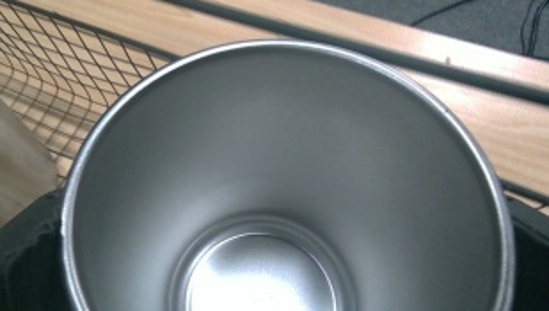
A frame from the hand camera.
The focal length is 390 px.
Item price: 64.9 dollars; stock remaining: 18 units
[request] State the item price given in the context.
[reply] The item price is 64.9 dollars.
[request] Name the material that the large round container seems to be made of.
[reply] It seems to be made of metal.
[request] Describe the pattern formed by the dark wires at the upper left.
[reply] The dark wires form a criss-cross mesh pattern.
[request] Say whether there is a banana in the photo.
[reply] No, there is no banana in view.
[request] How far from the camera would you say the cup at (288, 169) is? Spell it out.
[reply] ten centimetres
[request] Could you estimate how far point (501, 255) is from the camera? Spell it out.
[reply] seven centimetres
